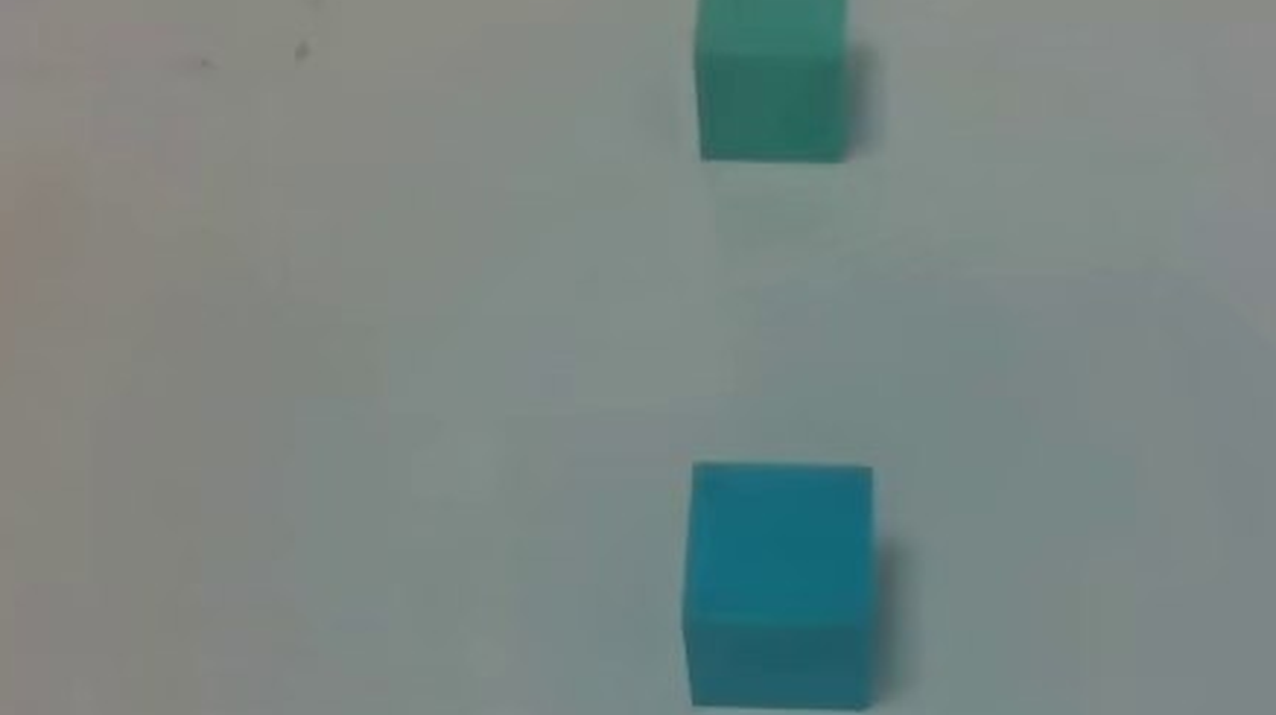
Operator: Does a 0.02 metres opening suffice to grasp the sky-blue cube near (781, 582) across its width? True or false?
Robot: False.
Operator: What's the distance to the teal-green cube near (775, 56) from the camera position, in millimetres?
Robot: 476 millimetres.
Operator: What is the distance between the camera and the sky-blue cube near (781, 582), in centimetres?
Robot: 37.6 centimetres.
